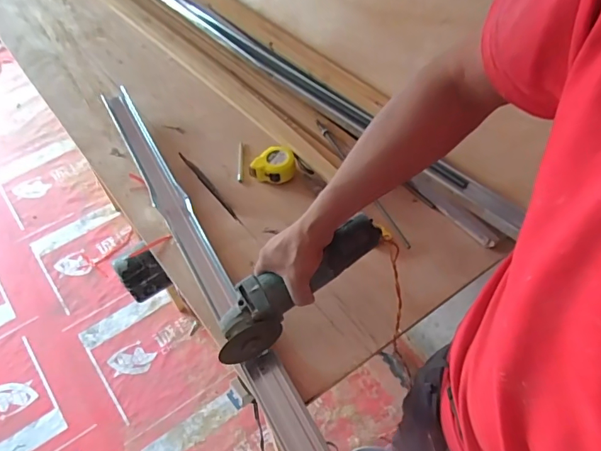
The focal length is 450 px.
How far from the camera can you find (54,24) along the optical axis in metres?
1.430

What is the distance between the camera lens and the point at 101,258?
1959 mm

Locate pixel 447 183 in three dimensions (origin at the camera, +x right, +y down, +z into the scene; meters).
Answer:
(0.248, -0.065, 0.784)

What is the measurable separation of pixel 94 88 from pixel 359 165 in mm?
944

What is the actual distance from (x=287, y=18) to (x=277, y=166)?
442 millimetres

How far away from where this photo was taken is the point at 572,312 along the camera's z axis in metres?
0.286

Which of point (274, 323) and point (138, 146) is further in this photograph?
point (138, 146)

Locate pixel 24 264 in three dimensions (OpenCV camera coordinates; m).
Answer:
(-1.220, 0.182, 1.978)

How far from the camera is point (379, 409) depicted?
4.762 feet

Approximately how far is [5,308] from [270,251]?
5.555ft

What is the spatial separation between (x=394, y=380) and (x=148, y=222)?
3.409 ft

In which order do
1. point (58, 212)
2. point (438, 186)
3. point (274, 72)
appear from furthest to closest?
point (58, 212) > point (274, 72) > point (438, 186)

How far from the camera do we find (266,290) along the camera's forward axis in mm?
612

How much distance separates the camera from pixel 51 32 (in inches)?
54.91

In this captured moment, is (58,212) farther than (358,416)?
Yes

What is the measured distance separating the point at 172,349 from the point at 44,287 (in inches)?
26.37

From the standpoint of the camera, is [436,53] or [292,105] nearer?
[436,53]

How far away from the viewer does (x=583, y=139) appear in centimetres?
28.5

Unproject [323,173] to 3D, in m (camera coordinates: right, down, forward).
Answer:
(0.041, -0.090, 0.869)

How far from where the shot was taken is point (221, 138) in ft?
3.341

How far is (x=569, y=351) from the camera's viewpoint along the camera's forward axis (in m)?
0.292

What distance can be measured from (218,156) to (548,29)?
0.720 metres

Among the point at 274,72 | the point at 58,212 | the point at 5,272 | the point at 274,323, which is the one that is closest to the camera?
the point at 274,323
